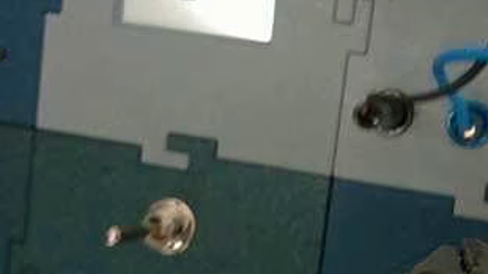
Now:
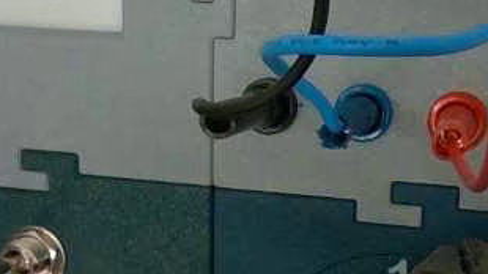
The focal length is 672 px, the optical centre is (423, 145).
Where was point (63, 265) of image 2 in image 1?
[192, 234]
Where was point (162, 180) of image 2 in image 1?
[289, 168]
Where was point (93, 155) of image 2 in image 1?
[230, 142]
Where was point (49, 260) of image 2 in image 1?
[182, 228]
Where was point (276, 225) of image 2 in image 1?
[383, 214]
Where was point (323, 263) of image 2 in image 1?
[420, 249]
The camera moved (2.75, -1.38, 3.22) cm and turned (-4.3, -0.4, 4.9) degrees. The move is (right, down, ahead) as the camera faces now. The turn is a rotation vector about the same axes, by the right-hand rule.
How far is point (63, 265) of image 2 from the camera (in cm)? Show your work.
Same point in image 1: (192, 234)
Lens distortion: small
With the camera's turn undone = (192, 234) rotated by (4.3, 0.4, -4.9) degrees = (205, 202)
Parallax in x = 205 - 63 = 142 px
Pixels from centre = 205 - 423 = -218 px
Depth = (focal length × move right - pixels from centre × move ahead) / parallax = (672 × 2.75 - (-218) × 3.22) / 142 = (1848 - (-701.96)) / 142 = 2549.96 / 142 = 18.0 cm
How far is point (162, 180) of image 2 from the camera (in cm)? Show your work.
Same point in image 1: (289, 168)
Lens distortion: small
With the camera's turn undone = (289, 168) rotated by (4.3, 0.4, -4.9) degrees = (294, 129)
Parallax in x = 294 - 162 = 132 px
Pixels from centre = 294 - 423 = -129 px
Depth = (focal length × move right - pixels from centre × move ahead) / parallax = (672 × 2.75 - (-129) × 3.22) / 132 = (1848 - (-415.38)) / 132 = 2263.38 / 132 = 17.1 cm
